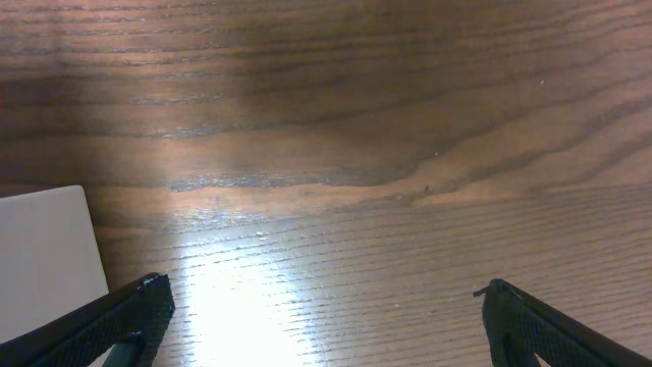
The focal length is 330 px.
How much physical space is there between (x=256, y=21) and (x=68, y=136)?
0.108m

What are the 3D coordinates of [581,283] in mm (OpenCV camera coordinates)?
(153, 60, 194)

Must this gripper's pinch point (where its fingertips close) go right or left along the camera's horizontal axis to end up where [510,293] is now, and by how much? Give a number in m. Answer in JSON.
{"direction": "right", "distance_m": 0.047}

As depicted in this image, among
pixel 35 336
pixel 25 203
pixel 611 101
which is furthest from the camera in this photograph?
pixel 611 101

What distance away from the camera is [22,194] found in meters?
0.161

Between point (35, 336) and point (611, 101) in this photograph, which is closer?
point (35, 336)

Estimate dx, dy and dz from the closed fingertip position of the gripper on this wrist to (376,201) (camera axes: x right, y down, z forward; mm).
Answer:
(29, -25, 83)

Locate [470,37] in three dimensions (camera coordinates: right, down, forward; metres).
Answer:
(0.078, -0.077, 0.174)

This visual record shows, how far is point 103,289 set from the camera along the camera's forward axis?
167 mm

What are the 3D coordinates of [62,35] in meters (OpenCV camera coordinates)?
(-0.124, -0.070, 0.156)

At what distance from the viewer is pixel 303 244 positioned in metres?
0.177

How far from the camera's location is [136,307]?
8.2 cm

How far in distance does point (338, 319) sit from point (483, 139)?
127mm

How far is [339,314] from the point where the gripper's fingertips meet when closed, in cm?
9.6

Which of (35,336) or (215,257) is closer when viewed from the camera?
(35,336)

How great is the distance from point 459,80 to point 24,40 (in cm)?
21.5

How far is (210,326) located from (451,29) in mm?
203

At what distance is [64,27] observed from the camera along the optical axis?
15.5 cm

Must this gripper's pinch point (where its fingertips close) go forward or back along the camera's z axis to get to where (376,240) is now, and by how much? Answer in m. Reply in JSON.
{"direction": "forward", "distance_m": 0.085}

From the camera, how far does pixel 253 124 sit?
16.8 cm

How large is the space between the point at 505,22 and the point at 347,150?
10.9cm

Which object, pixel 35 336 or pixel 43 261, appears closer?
pixel 35 336

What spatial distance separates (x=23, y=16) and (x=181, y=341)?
17.6 cm

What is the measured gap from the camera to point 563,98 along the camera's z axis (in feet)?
0.597

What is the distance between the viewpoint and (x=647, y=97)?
18.6 cm

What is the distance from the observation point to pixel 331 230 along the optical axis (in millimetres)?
177

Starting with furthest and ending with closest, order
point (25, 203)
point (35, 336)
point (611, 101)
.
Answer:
point (611, 101) → point (25, 203) → point (35, 336)
